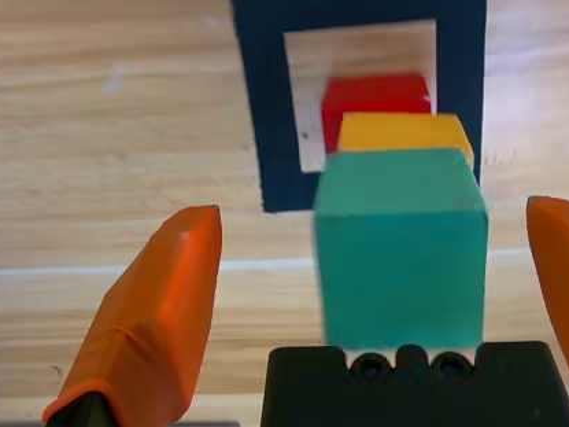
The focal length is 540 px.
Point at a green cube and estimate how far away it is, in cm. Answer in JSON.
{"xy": [402, 220], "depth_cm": 11.2}
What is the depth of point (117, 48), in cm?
22.9
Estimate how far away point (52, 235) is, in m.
0.273
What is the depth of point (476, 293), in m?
0.116
